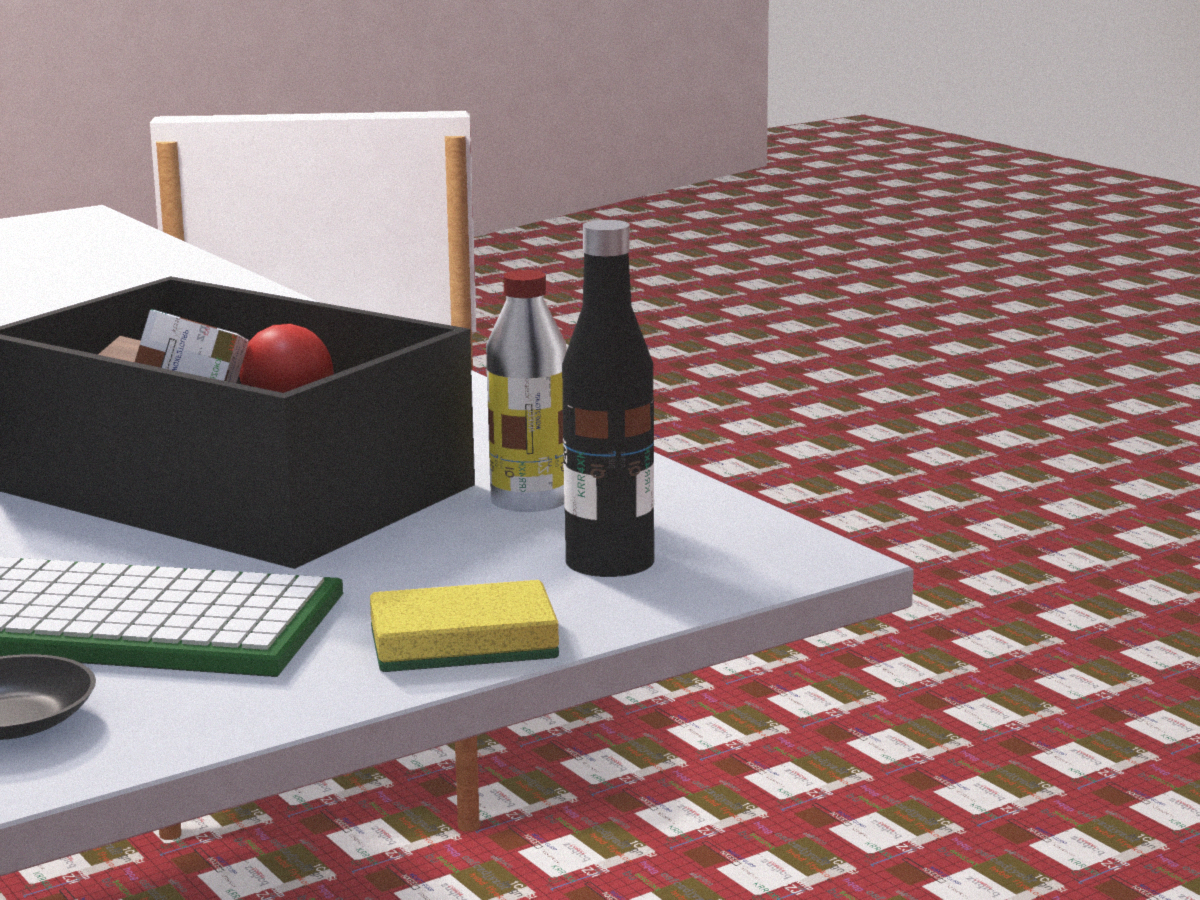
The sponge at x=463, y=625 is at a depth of 134 centimetres.
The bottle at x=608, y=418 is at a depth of 145 centimetres.
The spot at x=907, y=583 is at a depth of 149 centimetres.
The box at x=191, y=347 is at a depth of 158 centimetres.
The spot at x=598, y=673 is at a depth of 136 centimetres.
